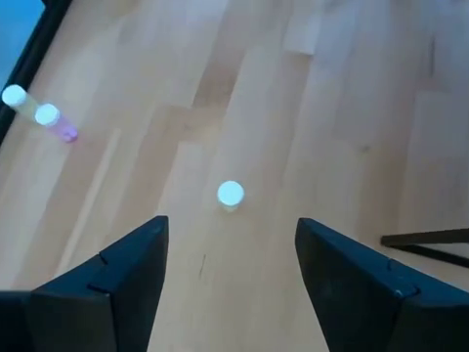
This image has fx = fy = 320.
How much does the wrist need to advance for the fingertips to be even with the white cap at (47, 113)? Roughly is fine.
281 millimetres
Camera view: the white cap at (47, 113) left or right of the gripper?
left
